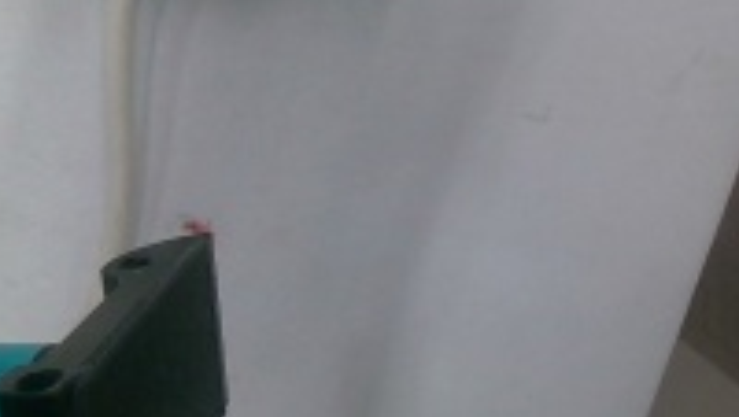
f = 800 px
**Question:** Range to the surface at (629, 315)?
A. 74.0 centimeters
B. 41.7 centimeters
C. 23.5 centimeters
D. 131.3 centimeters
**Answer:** C

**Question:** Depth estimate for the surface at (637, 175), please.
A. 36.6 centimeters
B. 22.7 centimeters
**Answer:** B

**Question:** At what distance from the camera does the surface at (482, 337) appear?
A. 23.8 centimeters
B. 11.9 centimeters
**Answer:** A

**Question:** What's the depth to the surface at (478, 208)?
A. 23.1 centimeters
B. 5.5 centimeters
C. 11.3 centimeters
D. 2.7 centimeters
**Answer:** A

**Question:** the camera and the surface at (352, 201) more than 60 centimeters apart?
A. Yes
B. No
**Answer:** B

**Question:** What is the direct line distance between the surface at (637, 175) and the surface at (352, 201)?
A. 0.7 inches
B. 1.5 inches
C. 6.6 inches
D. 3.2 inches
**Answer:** D

